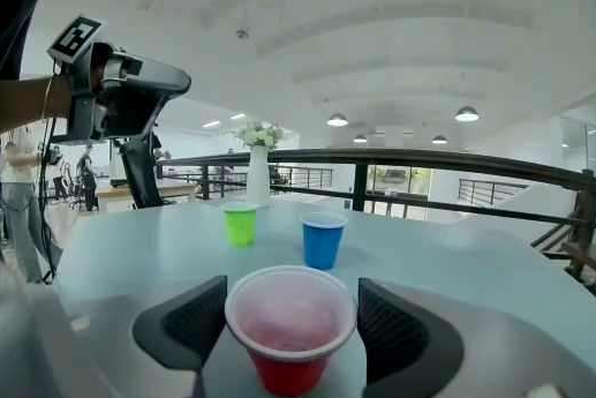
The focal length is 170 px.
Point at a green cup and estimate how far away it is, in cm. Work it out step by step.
Position in the image: (239, 223)
Opposite edges: (225, 224), (255, 224)
Span in pixels = 255 - 225 = 30 px
Physical span ≈ 5.7 cm
Depth = focal length × physical span / span in pixels = 170 × 5.7 / 30 = 32.3 cm
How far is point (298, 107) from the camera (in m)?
5.29
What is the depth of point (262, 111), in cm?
443.0
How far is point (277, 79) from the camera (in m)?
4.13
